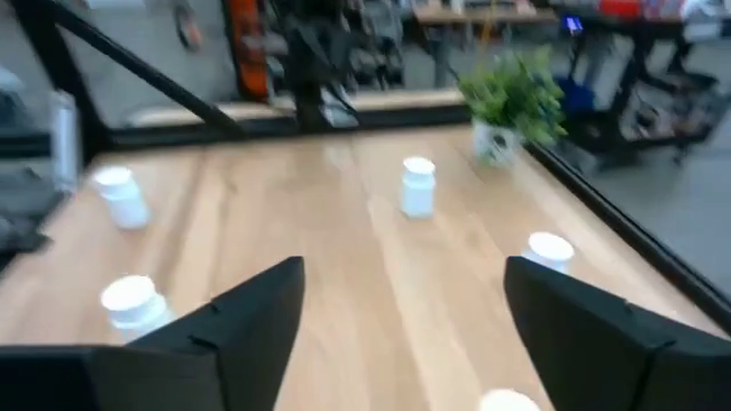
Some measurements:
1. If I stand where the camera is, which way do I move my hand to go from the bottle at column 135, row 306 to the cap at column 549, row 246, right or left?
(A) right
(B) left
(A) right
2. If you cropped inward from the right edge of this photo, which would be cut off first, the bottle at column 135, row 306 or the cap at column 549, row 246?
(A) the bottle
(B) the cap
(B) the cap
